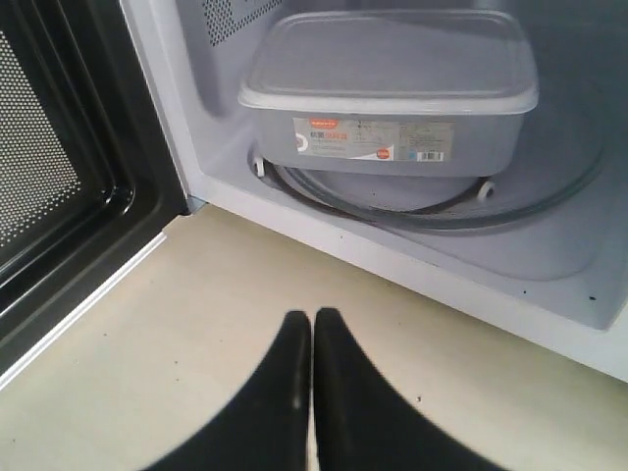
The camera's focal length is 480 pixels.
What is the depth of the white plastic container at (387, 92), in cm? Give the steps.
Actual size: about 17.9 cm
Edges: (238, 93), (538, 93)
Size in the image = 538 - 238 = 300 px
Distance from the camera = focal length * actual size / size in the image = 480 * 17.9 / 300 = 28.6 cm
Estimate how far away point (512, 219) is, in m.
0.306
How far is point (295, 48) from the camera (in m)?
0.342
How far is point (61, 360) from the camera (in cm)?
30.8
